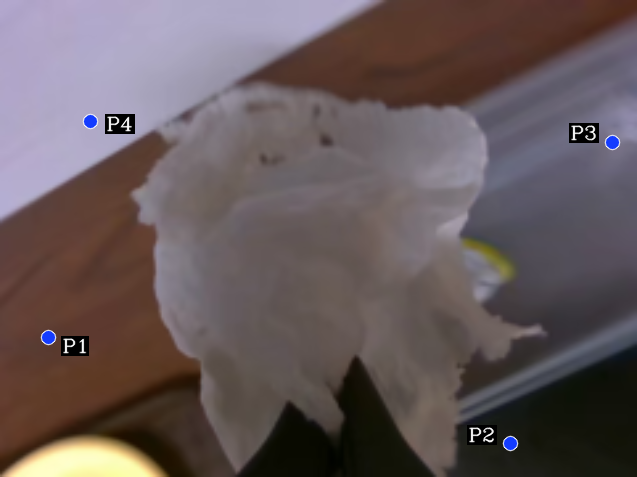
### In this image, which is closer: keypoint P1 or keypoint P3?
keypoint P3

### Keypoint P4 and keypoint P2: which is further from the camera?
keypoint P4

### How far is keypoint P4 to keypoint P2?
0.40 m

